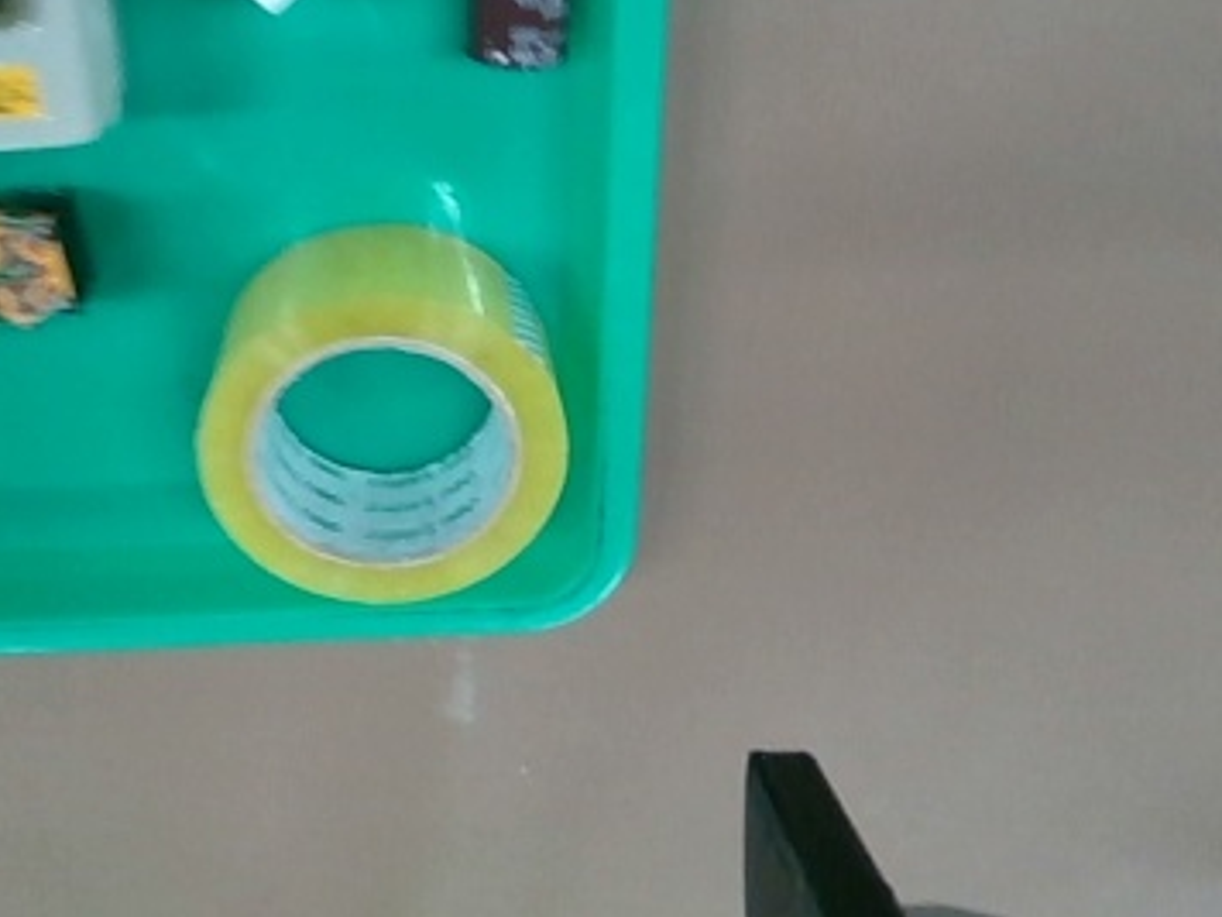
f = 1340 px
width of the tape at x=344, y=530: 11 cm.
